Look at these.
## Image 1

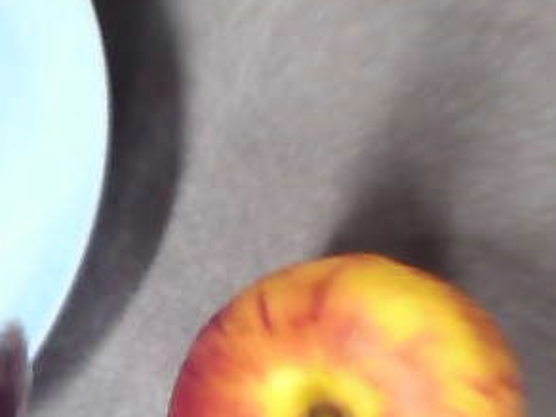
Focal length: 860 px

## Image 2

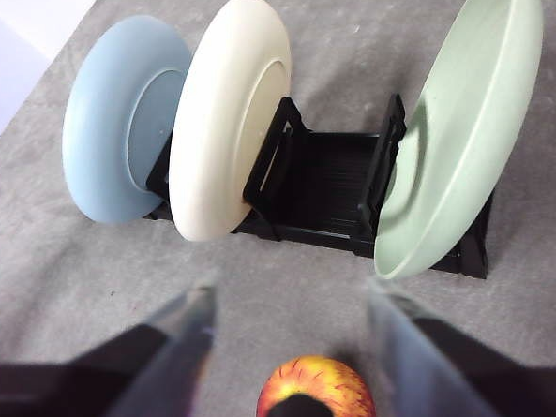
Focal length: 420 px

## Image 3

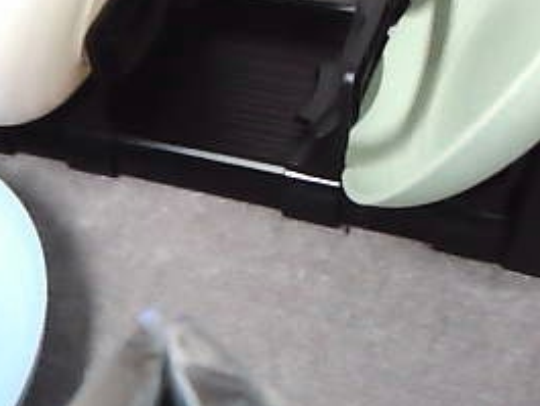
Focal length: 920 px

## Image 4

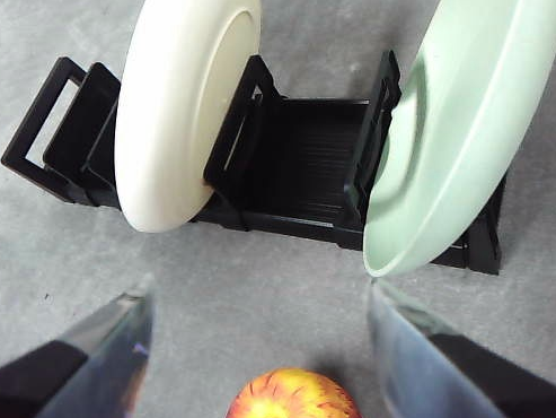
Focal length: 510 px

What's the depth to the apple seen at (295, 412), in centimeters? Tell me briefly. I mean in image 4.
25.7 centimeters or so.
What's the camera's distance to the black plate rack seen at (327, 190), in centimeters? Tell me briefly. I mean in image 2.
The camera is 39.4 centimeters from the black plate rack seen at (327, 190).
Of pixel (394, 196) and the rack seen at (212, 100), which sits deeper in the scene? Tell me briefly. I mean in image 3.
I think the rack seen at (212, 100).
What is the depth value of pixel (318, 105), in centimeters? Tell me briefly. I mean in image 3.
Pixel (318, 105) sits about 39.3 centimeters away.
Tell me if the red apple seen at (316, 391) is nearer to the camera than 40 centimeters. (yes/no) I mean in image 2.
Yes.
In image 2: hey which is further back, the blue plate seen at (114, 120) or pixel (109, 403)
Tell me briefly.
The blue plate seen at (114, 120), I'd say.
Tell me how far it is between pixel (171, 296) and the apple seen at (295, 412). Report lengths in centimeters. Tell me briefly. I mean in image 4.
Estimated: 16.9 centimeters.
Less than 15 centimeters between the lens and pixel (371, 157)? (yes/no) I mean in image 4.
No.
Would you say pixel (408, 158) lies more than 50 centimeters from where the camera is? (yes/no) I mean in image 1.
No.
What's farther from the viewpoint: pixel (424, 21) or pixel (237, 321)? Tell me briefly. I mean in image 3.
Pixel (424, 21) is the farther one.
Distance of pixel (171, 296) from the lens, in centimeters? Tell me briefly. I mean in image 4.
Depth: 39.5 centimeters.
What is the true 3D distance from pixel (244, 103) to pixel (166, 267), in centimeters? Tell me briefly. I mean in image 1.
4.8 centimeters
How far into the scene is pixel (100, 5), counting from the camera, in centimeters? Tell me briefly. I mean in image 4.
Close to 64.1 centimeters.
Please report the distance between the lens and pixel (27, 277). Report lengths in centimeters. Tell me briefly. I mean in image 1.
Around 22.4 centimeters.
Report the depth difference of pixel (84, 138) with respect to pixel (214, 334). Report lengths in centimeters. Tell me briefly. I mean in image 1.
About 5.1 centimeters further away.
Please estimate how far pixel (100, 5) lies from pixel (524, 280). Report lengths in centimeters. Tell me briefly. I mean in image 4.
Straight line: 58.5 centimeters.
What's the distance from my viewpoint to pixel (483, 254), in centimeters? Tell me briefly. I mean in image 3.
Maybe 35.0 centimeters.
